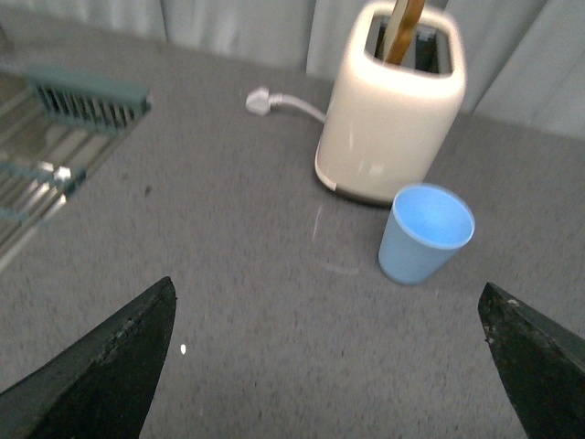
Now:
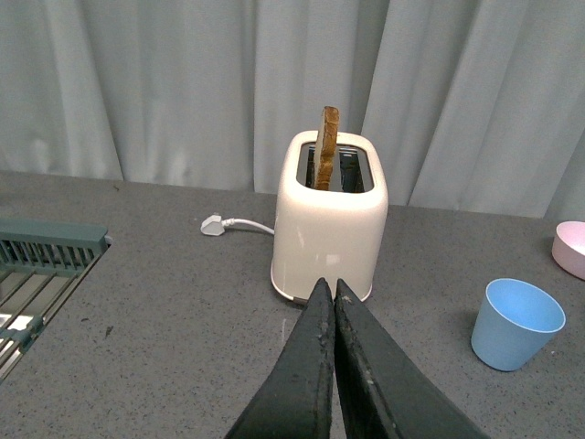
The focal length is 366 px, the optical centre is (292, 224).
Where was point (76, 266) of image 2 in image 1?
[116, 126]
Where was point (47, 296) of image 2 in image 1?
[88, 151]
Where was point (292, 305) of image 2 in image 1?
[331, 194]
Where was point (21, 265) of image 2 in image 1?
[63, 117]
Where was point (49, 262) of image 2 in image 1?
[90, 118]
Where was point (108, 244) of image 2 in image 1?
[149, 108]
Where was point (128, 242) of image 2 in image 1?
[169, 107]
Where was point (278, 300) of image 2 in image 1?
[318, 187]
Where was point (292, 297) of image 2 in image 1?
[334, 185]
